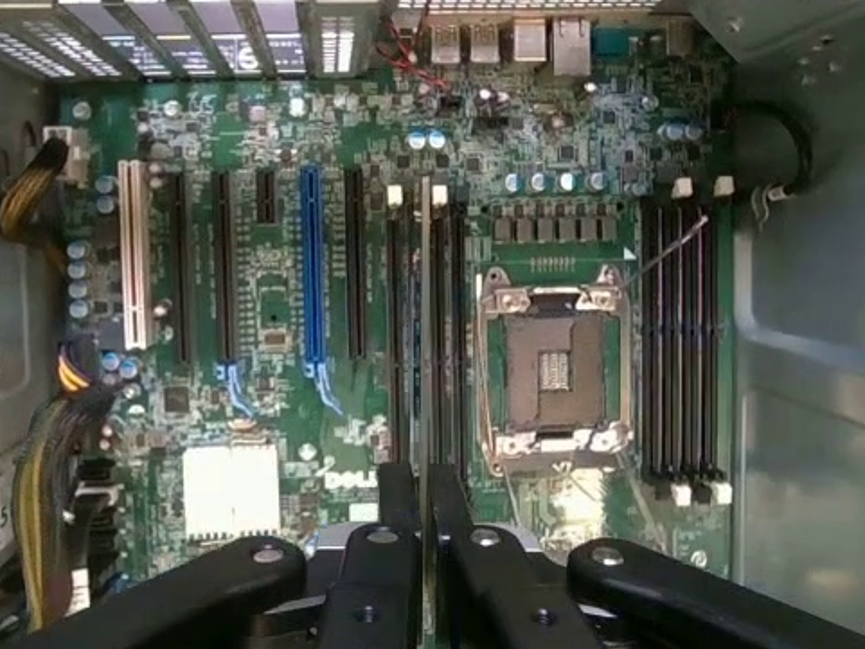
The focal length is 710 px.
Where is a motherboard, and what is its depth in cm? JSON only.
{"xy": [463, 266], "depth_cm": 33.6}
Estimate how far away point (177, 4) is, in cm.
22.7
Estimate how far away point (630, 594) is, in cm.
9.3
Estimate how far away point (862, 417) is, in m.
0.266
